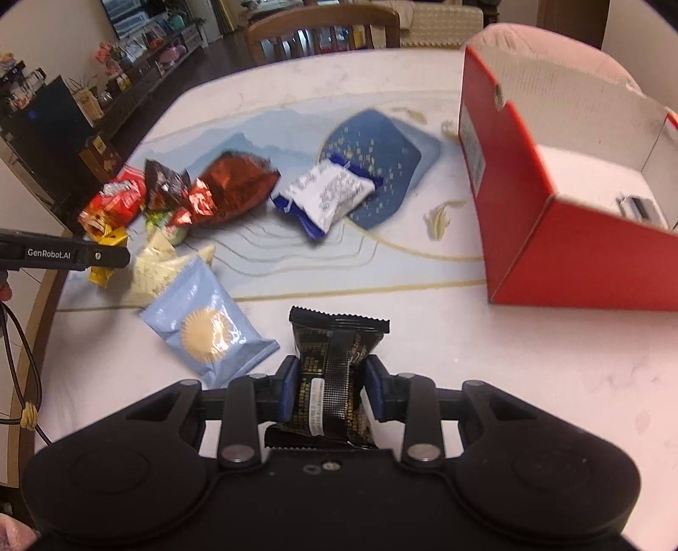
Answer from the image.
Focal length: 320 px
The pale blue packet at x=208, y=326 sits 19.0 centimetres from the camera.
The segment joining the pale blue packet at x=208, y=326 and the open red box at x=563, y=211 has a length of 20.7 centimetres.
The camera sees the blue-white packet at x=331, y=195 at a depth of 24.7 centimetres.
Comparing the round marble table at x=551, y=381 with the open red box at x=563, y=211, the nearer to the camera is the open red box.
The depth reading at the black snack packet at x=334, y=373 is 12.8 centimetres.
